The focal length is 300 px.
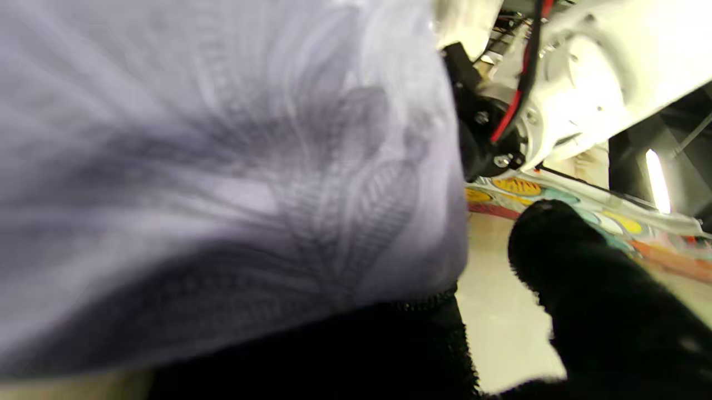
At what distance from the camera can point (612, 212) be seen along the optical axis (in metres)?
0.967

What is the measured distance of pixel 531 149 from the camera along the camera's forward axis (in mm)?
234

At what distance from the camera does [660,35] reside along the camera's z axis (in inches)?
9.48

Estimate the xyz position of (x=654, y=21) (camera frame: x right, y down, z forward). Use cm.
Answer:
(24.6, -14.6, 23.9)

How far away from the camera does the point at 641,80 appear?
245mm

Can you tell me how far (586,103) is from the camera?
0.239m

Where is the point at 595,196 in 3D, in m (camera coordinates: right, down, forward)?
(0.824, -0.019, 1.006)

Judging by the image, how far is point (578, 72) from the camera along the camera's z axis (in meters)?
0.230

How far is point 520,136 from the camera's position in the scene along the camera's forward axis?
23.1 centimetres

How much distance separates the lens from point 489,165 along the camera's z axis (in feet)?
0.779

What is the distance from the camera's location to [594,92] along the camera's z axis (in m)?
0.239

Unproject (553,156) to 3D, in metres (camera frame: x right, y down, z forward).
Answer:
(0.183, -0.042, 0.271)
